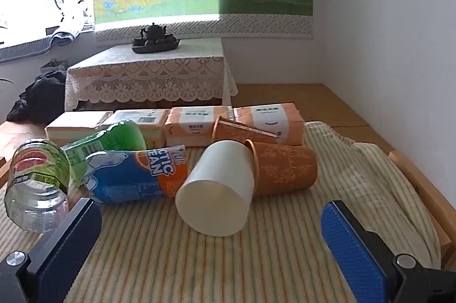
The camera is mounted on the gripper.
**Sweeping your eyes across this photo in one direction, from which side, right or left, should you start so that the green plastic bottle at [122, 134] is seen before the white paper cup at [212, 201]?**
left

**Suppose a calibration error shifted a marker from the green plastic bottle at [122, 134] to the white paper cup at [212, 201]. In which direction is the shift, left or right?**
right

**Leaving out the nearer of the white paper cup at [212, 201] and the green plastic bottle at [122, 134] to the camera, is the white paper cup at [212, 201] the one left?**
no

